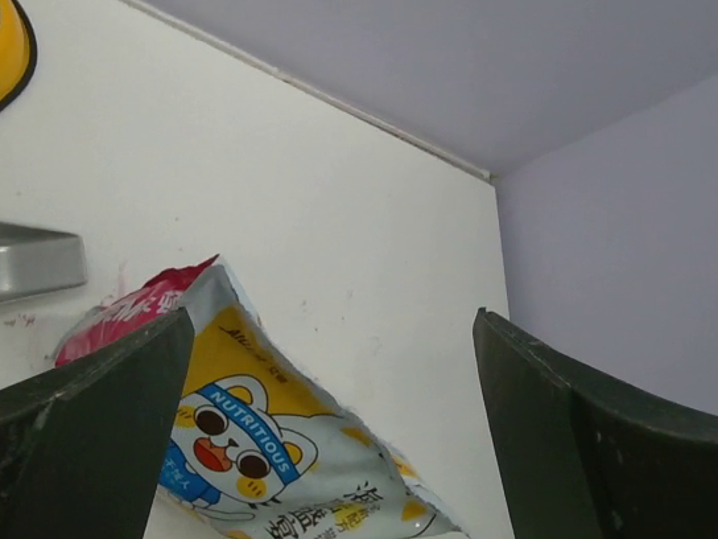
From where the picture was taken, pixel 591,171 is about 96.7 cm away.
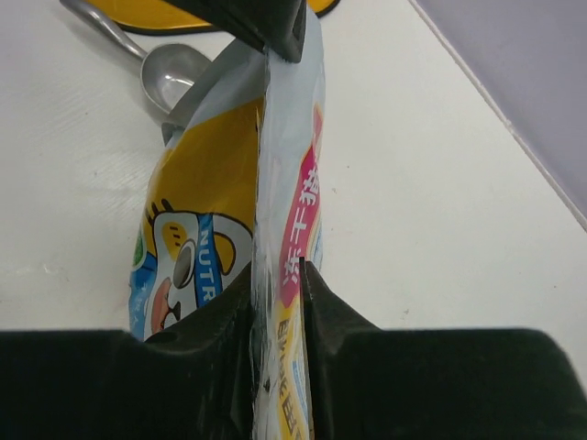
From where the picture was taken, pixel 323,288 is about 11.2 cm away.
